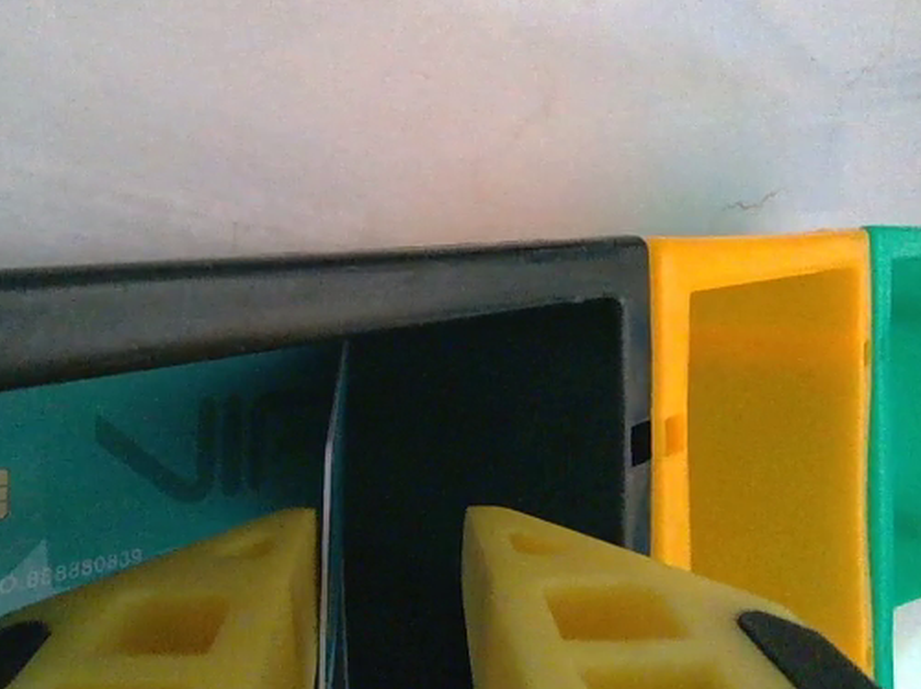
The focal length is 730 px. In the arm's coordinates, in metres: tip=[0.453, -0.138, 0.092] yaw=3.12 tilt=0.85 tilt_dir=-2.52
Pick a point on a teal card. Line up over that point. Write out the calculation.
Teal card: pixel (24, 495)
Where the gripper would land: (181, 462)
Offset right in the picture: about -0.028 m
Offset up in the picture: about -0.001 m
Picture right, in the arm's axes = (cos(yaw), sin(yaw)) = (cos(3.12), sin(3.12)) = (-1.000, 0.022)
Picture up, in the arm's axes = (-sin(yaw), cos(yaw)) = (-0.022, -1.000)
Move = offset right * picture right + offset up * picture up = -0.028 * (-1.000, 0.022) + (-0.001) * (-0.022, -1.000) = (0.028, 0.000) m
New position = tip + move = (0.453, -0.138) + (0.028, 0.000) = (0.481, -0.138) m
Length of the move = sqrt(0.028^2 + 0.000^2) = 0.028 m
Lined up before moving (within 0.02 m)? 0.028 >= 0.02, so no
